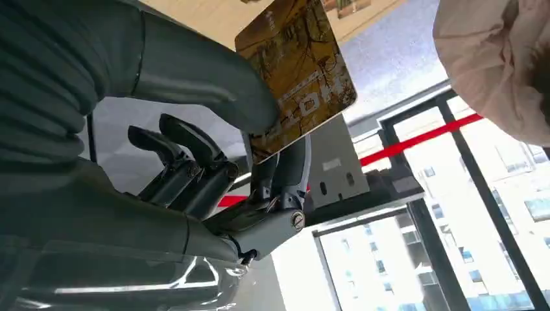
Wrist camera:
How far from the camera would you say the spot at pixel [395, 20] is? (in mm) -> 1674 millimetres.
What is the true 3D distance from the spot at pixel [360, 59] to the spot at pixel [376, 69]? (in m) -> It comes to 0.280 metres.
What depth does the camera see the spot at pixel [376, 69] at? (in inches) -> Approximately 86.2 inches.
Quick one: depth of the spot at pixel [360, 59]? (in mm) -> About 1984 millimetres from the camera.
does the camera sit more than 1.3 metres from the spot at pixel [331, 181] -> Nope
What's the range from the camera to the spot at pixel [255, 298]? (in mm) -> I'd say 3137 millimetres.
